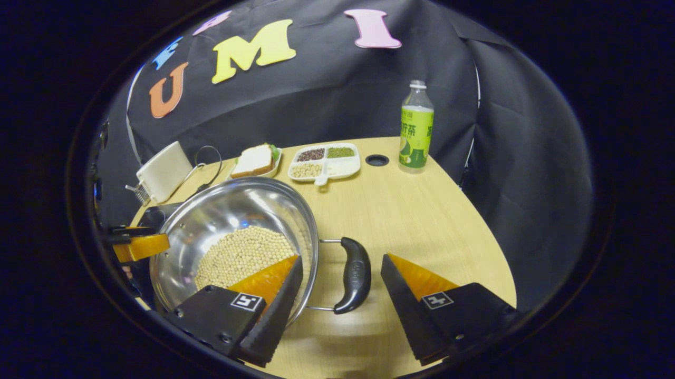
**Question:** between point 443,81 and point 450,145 which is further from camera
Return JSON.
**Answer:** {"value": "point 450,145"}

**Question:** Please verify whether the lens is less than 50 millimeters from point 392,284. Return JSON.
**Answer:** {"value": false}

**Question:** depth of point 404,135
(Unit: millimetres) Return JSON.
**Answer:** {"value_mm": 281}

